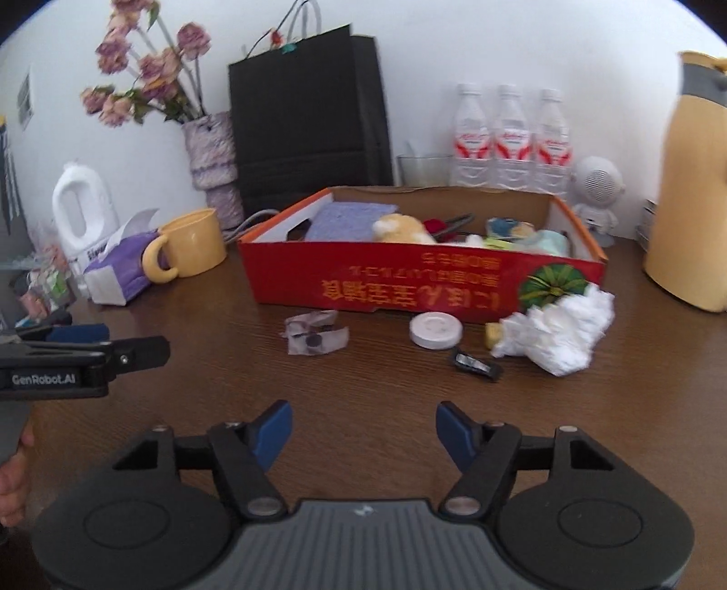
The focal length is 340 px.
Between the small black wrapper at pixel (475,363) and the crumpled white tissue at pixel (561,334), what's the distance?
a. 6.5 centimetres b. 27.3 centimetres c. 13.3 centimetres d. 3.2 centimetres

a. 6.5 centimetres

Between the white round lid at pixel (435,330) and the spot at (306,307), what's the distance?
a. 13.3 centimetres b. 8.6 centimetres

a. 13.3 centimetres

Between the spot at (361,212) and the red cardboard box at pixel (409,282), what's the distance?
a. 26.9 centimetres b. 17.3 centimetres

b. 17.3 centimetres

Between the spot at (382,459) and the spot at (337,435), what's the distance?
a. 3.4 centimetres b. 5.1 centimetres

a. 3.4 centimetres

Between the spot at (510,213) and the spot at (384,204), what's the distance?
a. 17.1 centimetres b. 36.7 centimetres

a. 17.1 centimetres

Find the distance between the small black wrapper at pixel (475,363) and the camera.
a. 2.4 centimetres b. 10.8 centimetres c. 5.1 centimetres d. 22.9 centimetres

d. 22.9 centimetres

